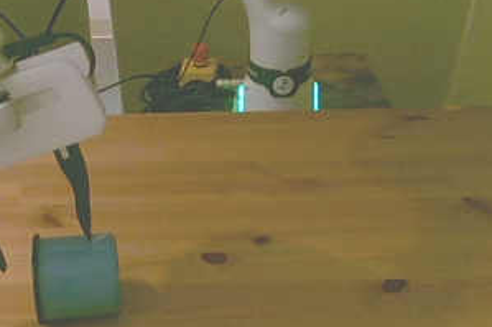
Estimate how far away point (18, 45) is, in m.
0.54
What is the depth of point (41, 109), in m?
0.55
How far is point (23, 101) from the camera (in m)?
0.55
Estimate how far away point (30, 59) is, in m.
0.54
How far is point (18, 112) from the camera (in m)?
0.55
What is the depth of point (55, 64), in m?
0.53
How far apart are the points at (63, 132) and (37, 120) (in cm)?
2.4
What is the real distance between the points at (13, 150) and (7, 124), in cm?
2.4
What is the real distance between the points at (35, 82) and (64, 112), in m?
0.04
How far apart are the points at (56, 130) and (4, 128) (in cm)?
4.4
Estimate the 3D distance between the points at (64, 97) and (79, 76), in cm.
2.2
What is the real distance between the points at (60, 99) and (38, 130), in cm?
3.4
